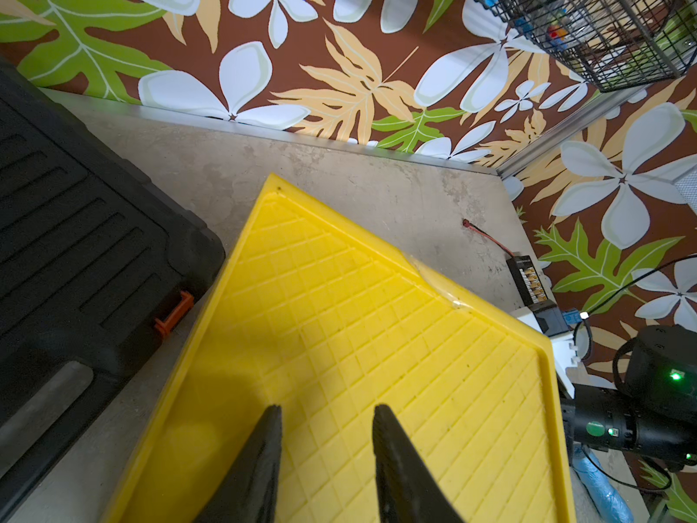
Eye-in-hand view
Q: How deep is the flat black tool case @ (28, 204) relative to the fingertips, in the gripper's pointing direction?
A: The flat black tool case @ (28, 204) is 5.3 in ahead.
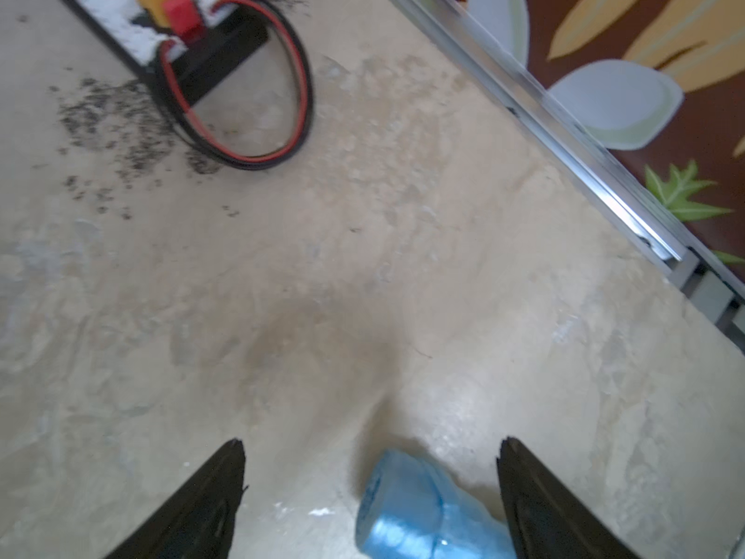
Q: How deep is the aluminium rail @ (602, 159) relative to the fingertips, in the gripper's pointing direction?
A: The aluminium rail @ (602, 159) is 6.5 in ahead.
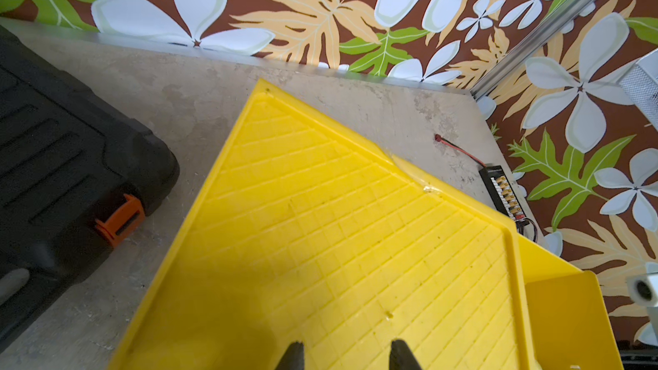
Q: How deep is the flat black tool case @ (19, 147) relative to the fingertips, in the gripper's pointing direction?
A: The flat black tool case @ (19, 147) is 5.4 in ahead.
